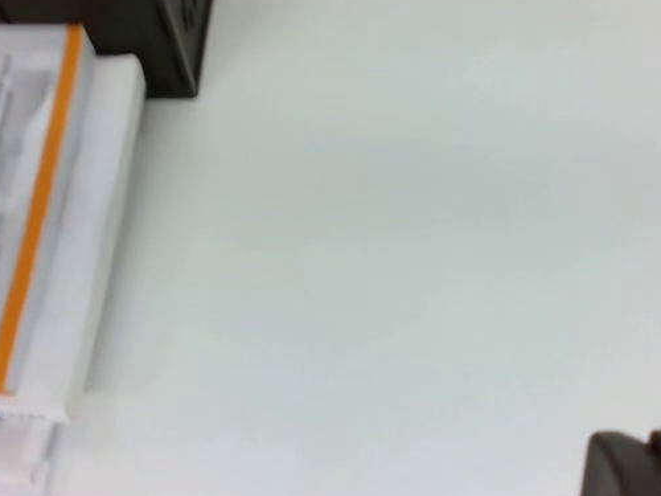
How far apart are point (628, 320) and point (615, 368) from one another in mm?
26

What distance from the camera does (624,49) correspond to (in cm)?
46.6

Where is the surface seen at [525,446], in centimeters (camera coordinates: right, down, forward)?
(9.0, 9.1, 36.9)

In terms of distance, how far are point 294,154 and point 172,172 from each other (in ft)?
0.22

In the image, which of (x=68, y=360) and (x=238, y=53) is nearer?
(x=68, y=360)

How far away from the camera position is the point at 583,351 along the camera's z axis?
0.39m

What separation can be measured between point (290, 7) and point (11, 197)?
0.21 metres

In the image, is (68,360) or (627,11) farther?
(627,11)

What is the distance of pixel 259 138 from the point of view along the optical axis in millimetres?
449

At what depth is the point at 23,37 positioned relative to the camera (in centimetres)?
41.2

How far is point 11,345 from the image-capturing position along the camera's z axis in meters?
0.34

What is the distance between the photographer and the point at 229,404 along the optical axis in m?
0.38

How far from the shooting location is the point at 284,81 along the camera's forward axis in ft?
1.53

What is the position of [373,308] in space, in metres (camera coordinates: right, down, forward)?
(0.022, 0.031, 0.401)

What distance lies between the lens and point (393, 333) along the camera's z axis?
1.295 ft

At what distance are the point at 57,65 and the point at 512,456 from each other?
0.953 feet

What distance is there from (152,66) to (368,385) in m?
0.21

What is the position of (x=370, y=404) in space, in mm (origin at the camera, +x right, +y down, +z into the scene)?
(19, 74, 380)

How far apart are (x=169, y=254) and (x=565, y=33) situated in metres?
0.26

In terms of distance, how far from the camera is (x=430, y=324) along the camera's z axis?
39.6 cm
